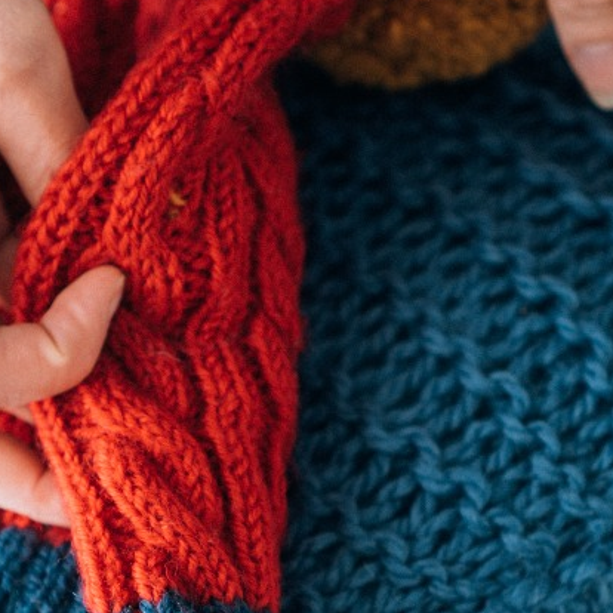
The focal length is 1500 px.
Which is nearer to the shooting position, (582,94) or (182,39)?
(182,39)

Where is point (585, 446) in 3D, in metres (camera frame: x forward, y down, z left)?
(0.55, 0.05, -0.10)

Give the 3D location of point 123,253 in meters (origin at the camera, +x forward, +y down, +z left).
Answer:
(0.50, -0.02, 0.06)

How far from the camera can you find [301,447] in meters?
0.54

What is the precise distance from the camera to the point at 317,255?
585 millimetres

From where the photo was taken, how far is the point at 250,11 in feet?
1.74

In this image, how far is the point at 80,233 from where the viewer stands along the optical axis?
50 cm

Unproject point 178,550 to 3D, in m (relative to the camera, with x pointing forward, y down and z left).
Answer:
(0.46, 0.07, 0.04)

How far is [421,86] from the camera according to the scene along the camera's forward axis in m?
0.63

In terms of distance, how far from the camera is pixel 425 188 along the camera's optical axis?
595 mm

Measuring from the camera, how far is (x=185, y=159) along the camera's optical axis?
0.51 metres

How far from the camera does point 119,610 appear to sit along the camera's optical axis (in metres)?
0.45

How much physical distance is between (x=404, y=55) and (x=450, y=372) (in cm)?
13

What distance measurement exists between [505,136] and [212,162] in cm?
14

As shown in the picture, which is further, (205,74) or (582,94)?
(582,94)

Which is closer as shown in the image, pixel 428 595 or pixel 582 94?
pixel 428 595

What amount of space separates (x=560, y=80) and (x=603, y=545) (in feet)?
0.68

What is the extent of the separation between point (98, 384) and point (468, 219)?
0.57 ft

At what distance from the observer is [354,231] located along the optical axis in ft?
1.93

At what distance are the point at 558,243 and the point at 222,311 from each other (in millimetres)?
147

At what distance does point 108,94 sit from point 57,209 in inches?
3.4
